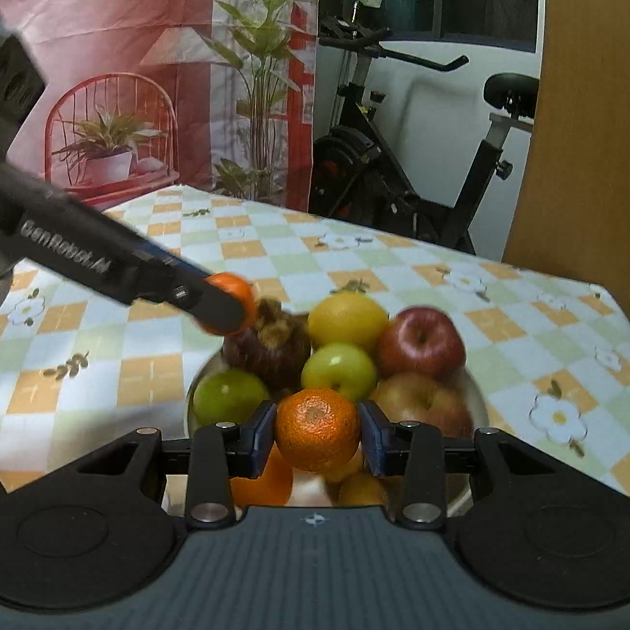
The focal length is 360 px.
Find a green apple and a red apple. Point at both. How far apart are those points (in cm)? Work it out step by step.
Green apple: at (342, 368), depth: about 21.0 cm
Red apple: at (420, 342), depth: about 21.9 cm
Gap across the image: about 5.2 cm
Depth gap = 21.9 - 21.0 = 0.9 cm
Total distance = sqrt(gap across the image^2 + depth gap^2) = sqrt(5.2^2 + 0.9^2) = 5.3 cm
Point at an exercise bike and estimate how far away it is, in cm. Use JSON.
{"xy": [361, 184], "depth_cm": 119.6}
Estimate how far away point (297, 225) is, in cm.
52.8
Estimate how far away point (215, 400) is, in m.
0.191
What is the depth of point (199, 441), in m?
0.084
